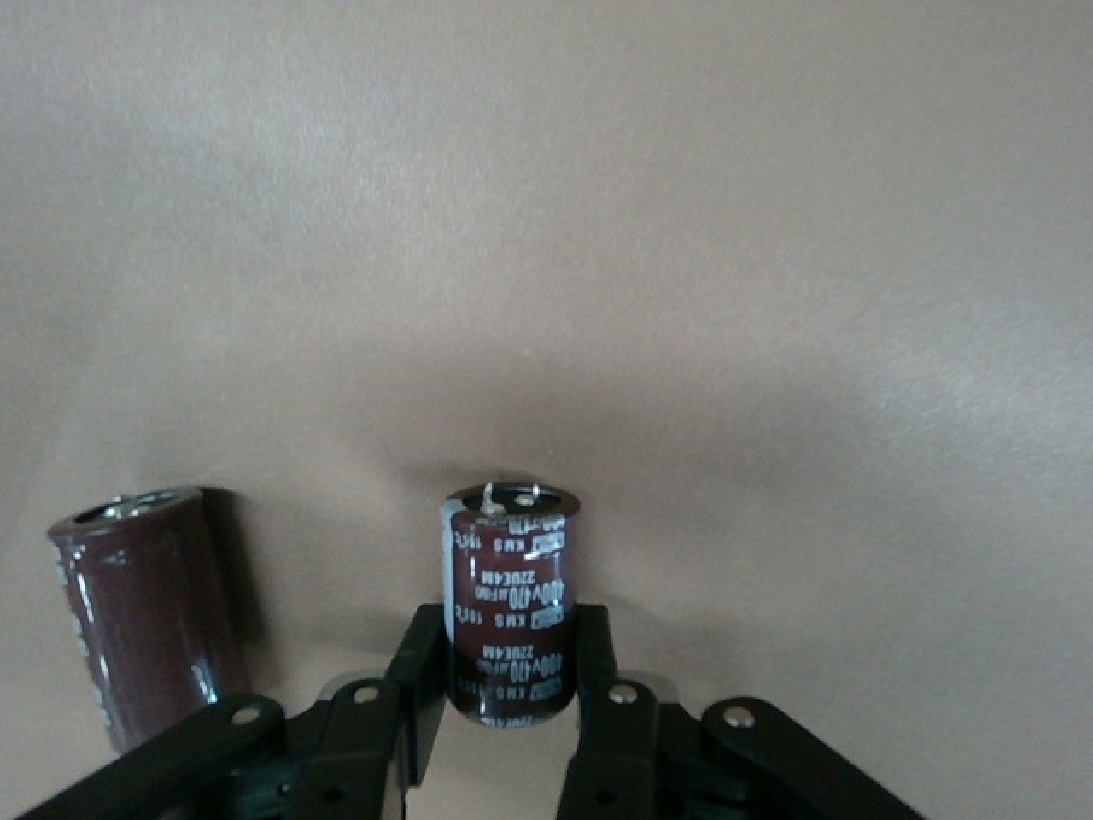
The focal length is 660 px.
Operator: What is the distance between the camera and the dark cylindrical electrolytic capacitor @ x=509, y=598?
1) 13.3 cm
2) 21.3 cm
3) 33.9 cm
4) 8.3 cm
Robot: 1)
Operator: How far should the jaws open to grab the dark cylindrical electrolytic capacitor @ x=509, y=598?
1) 8.3 cm
2) 2.7 cm
3) 4.7 cm
Robot: 2)
Operator: The dark cylindrical electrolytic capacitor @ x=509, y=598 length?
1) 5.1 cm
2) 10.2 cm
3) 40.4 cm
4) 20.3 cm
Robot: 1)
